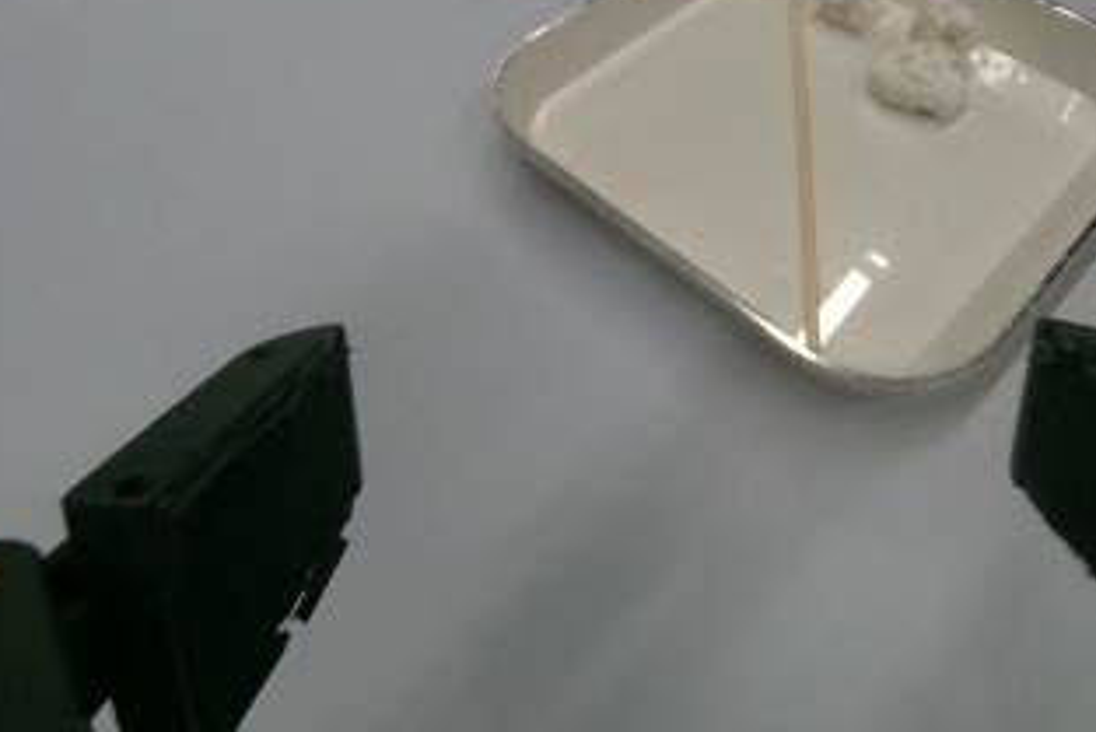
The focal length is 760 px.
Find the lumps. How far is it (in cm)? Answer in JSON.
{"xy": [915, 78], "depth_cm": 21.4}
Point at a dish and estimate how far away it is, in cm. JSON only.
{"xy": [688, 117], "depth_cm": 22.4}
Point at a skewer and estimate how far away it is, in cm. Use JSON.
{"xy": [807, 155], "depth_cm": 21.3}
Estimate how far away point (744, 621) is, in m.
0.146
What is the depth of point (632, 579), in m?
0.151
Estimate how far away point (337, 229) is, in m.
0.205
